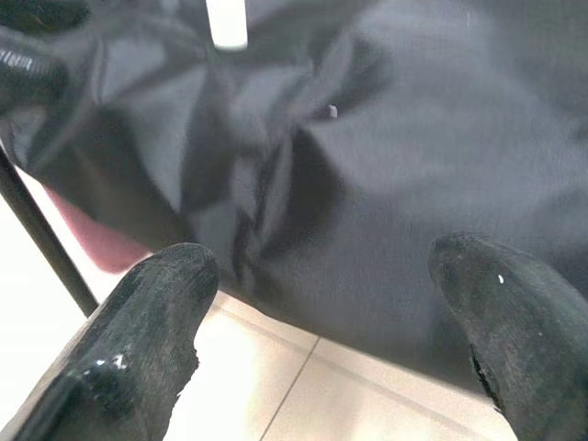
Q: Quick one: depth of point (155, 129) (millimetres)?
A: 200 mm
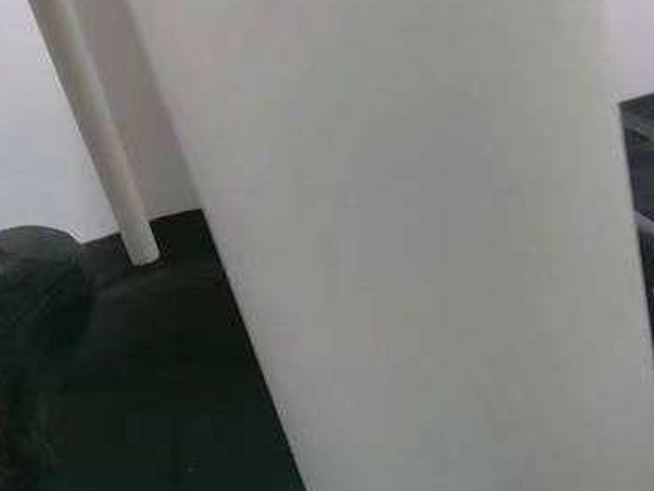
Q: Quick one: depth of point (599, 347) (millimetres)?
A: 67 mm
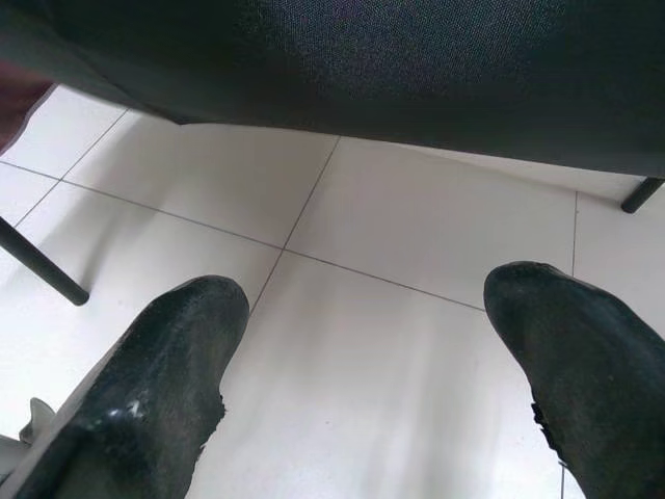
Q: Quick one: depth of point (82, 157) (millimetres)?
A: 900 mm
